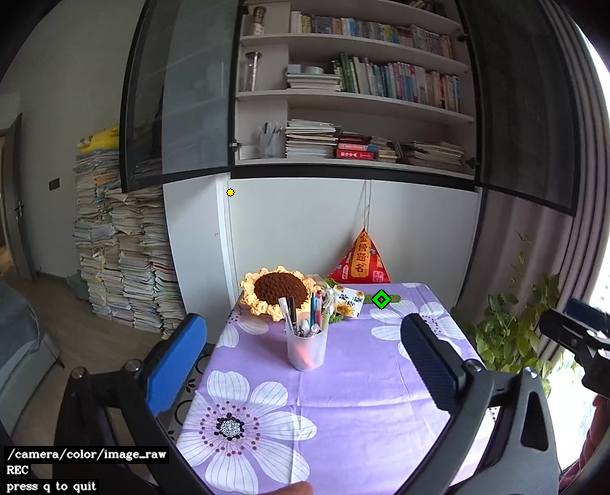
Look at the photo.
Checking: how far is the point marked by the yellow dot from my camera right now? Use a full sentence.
The scene depth at the point marked by the yellow dot is 81.1 centimeters.

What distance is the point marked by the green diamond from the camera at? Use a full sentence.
Seen from the camera, the point marked by the green diamond lies at a depth of 60.9 centimeters.

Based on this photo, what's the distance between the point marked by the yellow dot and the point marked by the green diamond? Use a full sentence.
The real-world distance between the point marked by the yellow dot and the point marked by the green diamond is approximately 63.1 centimeters.

